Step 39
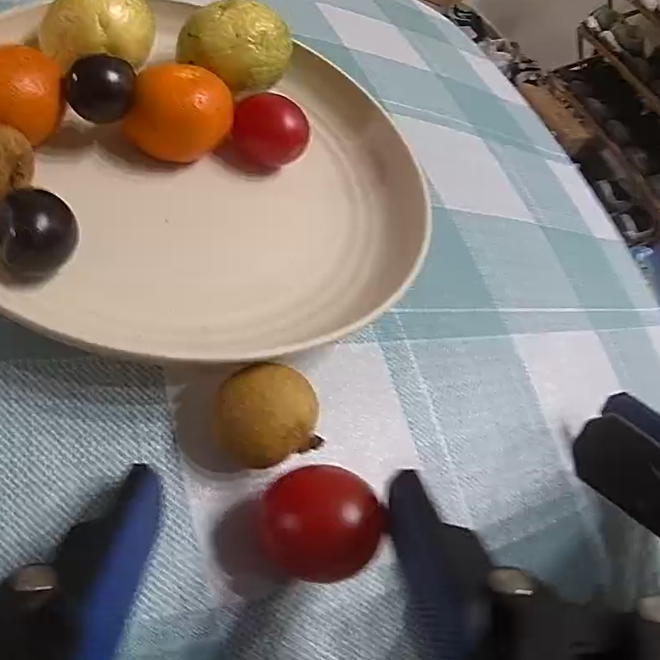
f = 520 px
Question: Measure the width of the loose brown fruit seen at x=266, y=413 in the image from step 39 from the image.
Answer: around 0.027 m

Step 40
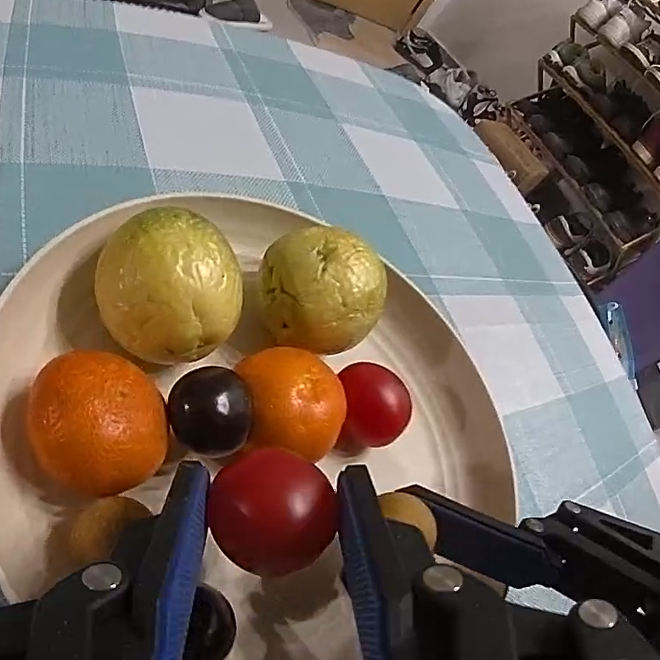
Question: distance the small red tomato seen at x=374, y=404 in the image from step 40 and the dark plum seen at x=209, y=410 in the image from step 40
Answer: around 0.066 m

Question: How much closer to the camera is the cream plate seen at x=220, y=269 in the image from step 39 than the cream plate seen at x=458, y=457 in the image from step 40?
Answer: 0.039 m

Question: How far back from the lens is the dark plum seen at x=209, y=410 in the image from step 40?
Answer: around 0.135 m

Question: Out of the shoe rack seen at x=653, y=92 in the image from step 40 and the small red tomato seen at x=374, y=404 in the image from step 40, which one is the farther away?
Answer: the shoe rack

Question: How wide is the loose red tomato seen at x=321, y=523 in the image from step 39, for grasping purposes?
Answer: around 0.030 m

